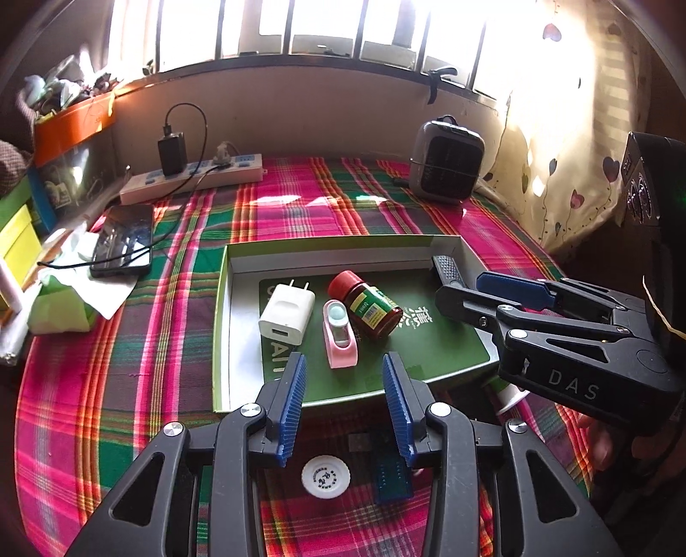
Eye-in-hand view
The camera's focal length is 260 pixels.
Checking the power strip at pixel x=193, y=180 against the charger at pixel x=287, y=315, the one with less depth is the charger.
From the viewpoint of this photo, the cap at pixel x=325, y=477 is 11.8 centimeters away.
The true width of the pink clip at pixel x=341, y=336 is 2.0 centimeters.
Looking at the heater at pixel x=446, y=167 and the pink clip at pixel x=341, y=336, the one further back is the heater.
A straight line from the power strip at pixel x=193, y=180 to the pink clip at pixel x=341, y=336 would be 34.4 centimeters long.
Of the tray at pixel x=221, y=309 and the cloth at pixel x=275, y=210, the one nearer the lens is the tray.
